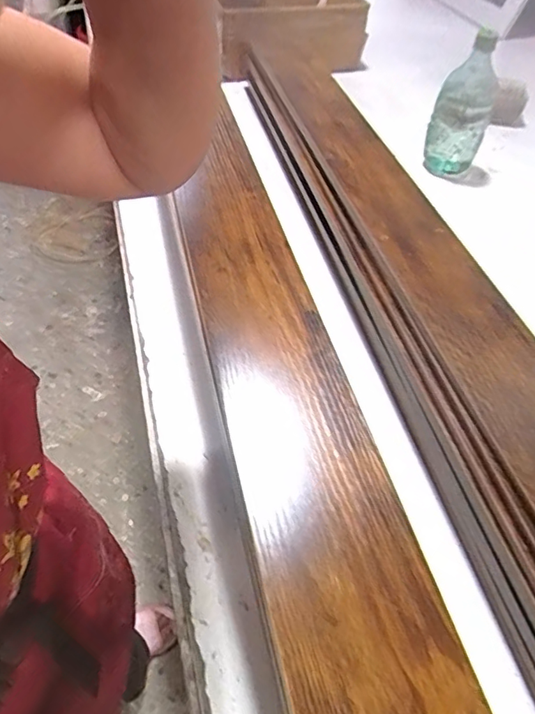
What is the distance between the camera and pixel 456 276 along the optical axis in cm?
52.4

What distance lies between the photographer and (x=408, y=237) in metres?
0.563

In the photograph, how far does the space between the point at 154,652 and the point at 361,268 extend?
1.007 metres

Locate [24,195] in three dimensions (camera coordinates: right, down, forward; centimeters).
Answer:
(-101.3, -67.2, 211.1)

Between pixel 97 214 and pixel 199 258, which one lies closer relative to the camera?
pixel 199 258

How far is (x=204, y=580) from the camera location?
0.427 m

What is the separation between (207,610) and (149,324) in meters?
0.332

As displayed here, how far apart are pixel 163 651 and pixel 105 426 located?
638mm

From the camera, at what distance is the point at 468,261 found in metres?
0.538

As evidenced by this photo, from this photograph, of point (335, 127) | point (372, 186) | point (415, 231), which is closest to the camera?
point (415, 231)

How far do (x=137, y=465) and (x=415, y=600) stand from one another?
125.2 cm

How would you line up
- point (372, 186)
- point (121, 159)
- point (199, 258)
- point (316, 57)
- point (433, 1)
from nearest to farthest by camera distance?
point (121, 159)
point (199, 258)
point (372, 186)
point (316, 57)
point (433, 1)

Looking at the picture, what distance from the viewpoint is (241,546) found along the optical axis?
44.2 cm

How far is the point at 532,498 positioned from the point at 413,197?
382 mm

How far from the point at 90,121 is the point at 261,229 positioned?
24.4 cm

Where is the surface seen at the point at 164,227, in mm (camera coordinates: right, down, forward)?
(-147, -186, 723)

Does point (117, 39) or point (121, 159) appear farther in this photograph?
point (121, 159)

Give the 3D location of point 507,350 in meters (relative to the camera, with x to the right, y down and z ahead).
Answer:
(0.219, -0.006, 0.462)

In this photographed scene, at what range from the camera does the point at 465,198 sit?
2.726 feet

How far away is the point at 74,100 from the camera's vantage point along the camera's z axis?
0.893 feet

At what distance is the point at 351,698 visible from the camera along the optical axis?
0.839 feet

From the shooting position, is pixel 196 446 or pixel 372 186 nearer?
pixel 196 446

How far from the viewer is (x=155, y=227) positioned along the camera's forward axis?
73.1cm
